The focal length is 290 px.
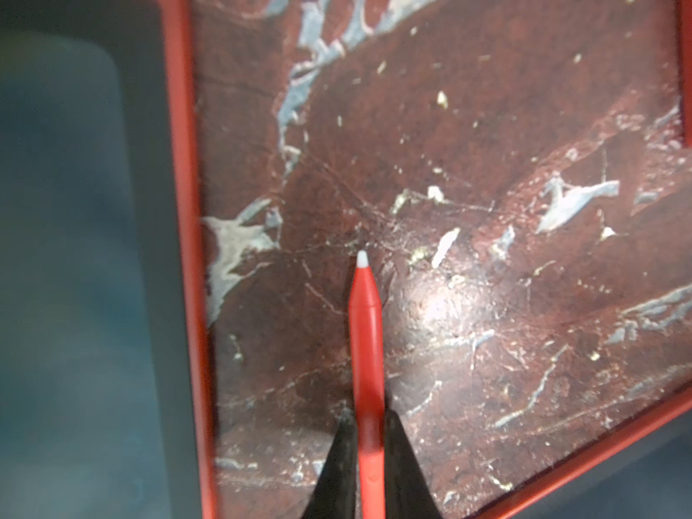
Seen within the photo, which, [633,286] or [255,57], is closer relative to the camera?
[255,57]

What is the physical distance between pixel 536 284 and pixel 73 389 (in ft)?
0.438

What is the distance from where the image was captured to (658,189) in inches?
3.07

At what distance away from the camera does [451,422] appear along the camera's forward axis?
0.099 metres

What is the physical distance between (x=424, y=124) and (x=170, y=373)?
0.300ft

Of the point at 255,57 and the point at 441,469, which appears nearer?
the point at 255,57

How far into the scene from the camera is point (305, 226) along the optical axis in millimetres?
77

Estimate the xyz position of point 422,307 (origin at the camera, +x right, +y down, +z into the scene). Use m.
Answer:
(0.023, 0.014, 0.086)

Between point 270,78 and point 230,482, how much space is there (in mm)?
115

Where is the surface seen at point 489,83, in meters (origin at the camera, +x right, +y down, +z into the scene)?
(0.035, -0.041, 0.069)

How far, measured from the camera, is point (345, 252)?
8.0 centimetres

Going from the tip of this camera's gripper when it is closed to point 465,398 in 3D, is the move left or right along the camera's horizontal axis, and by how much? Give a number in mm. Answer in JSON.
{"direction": "right", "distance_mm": 33}

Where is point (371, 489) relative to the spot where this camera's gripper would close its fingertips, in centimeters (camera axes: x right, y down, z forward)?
(0.1, 2.4, 0.4)

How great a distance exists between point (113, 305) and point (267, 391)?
0.149 ft

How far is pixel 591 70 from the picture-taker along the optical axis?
0.068 metres

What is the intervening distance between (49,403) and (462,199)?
0.400 ft

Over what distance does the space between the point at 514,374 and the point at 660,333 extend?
5.5 cm

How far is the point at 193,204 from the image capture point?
7.2cm

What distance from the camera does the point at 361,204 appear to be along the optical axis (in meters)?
0.076

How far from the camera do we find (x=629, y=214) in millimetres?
80

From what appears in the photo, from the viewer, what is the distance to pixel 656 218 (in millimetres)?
81

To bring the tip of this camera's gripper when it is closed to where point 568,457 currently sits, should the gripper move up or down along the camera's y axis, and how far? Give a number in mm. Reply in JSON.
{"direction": "down", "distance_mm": 23}

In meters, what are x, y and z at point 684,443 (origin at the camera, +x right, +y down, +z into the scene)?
(0.133, 0.067, 0.103)

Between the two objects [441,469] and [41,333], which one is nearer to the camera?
[41,333]

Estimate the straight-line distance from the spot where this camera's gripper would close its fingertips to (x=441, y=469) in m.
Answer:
0.037
